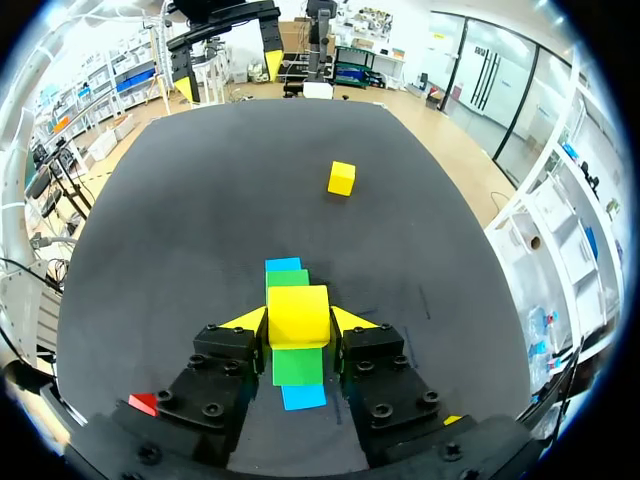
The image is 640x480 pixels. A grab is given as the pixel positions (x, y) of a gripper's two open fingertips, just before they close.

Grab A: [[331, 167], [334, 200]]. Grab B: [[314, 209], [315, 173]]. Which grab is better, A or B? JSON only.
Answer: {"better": "A", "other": "misses"}

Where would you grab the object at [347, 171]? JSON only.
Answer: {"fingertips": [[321, 179], [358, 187]]}

